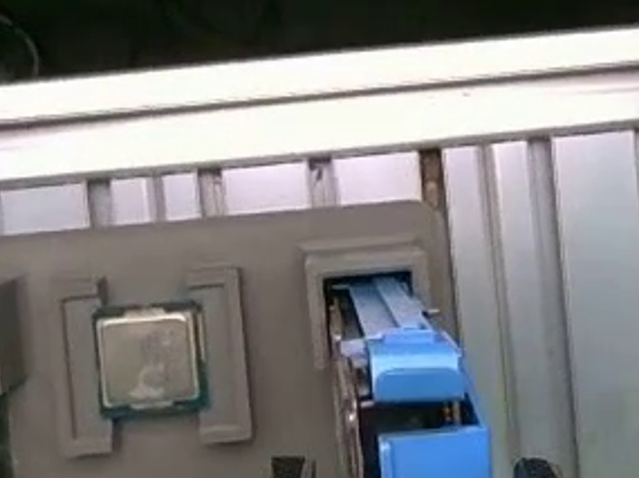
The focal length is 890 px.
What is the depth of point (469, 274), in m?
0.32
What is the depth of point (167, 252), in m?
0.31
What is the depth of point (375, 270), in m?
0.28
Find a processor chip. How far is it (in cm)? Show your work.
Position in the image: (151, 364)
Opposite edges: (146, 308), (152, 411)
Size in pixels = √((152 - 146)² + (411 - 308)²) = 103 px
Real size ≈ 3.5 cm
Depth = focal length × real size / size in pixels = 890 × 3.5 / 103 = 30.2 cm
